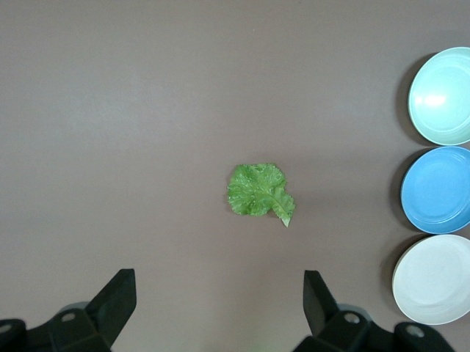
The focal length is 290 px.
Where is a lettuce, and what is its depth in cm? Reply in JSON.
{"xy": [257, 192], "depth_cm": 61.4}
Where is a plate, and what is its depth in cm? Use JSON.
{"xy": [439, 91], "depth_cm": 59.9}
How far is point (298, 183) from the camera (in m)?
0.63
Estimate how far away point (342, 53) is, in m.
0.59
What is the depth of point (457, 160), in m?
0.63
